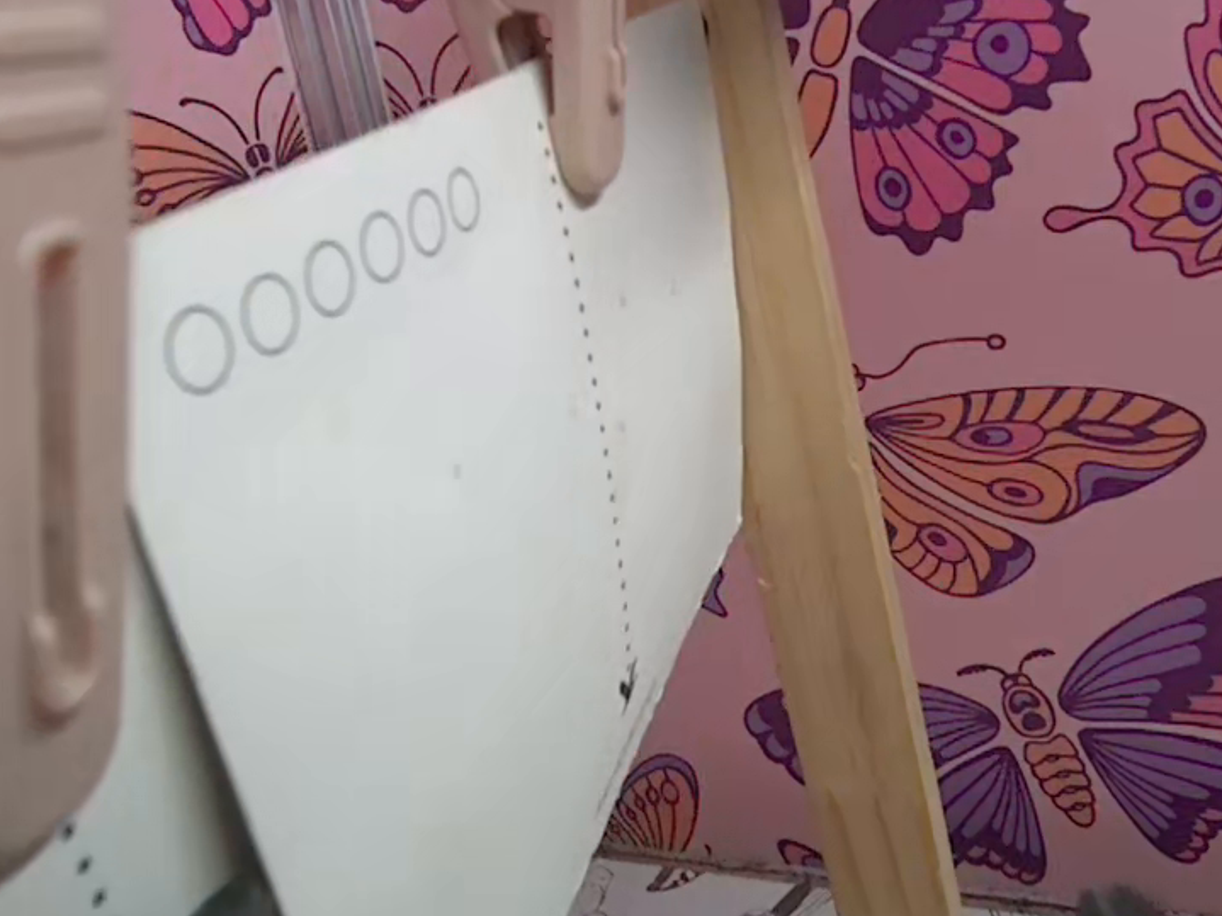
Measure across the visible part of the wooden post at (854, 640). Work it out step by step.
True size ≈ 2.7 cm
Opposite edges: (776, 657), (903, 630)
Size in pixels = √((903 - 776)² + (657 - 630)²) = 130 px
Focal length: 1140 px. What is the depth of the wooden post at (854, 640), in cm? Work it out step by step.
Depth = focal length · true size / size in pixels = 1140 · 2.7 / 130 = 23.7 cm
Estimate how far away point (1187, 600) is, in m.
0.564
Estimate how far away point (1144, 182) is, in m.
0.517
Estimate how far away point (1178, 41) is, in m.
0.495
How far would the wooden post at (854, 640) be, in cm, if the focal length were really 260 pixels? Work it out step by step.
Depth = focal length · true size / size in pixels = 260 · 2.7 / 130 = 5.4 cm
